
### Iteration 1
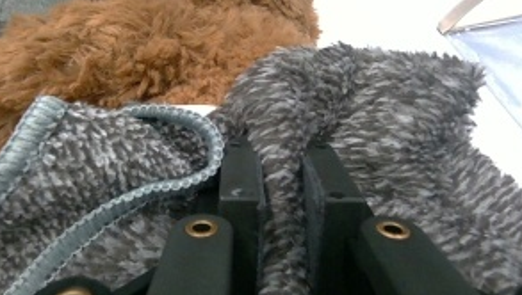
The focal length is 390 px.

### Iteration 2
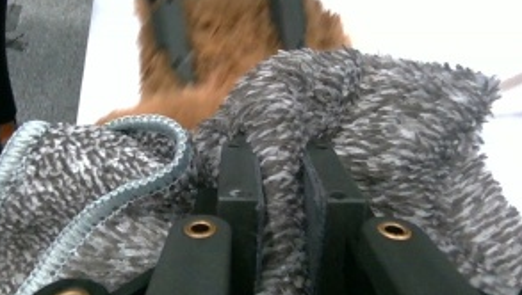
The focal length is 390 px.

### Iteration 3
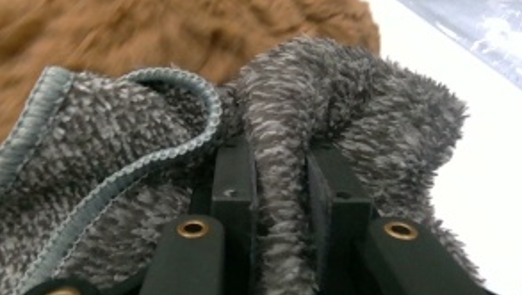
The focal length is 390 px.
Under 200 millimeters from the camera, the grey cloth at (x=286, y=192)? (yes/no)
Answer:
Yes
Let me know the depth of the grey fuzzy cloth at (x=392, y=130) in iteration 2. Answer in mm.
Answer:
113 millimeters
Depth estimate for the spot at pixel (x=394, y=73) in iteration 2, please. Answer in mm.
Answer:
130 millimeters
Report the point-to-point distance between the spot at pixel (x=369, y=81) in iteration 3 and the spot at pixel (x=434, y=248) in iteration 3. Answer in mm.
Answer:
80 millimeters
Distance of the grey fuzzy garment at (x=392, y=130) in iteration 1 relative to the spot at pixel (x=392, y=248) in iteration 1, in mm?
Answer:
49 millimeters
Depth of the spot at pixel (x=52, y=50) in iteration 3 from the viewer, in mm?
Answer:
115 millimeters
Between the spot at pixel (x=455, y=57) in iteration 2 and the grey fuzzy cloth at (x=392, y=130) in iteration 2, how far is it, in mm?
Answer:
302 millimeters
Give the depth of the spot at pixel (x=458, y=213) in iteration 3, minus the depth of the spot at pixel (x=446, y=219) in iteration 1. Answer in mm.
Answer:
116 millimeters
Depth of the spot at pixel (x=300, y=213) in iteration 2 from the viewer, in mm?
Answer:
91 millimeters
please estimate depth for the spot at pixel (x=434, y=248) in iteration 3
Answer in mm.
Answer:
67 millimeters
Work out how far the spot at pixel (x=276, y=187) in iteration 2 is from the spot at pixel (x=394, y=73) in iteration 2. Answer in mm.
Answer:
64 millimeters
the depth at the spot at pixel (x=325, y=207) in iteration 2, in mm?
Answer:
76 millimeters
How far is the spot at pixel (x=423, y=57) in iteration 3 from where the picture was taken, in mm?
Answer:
303 millimeters
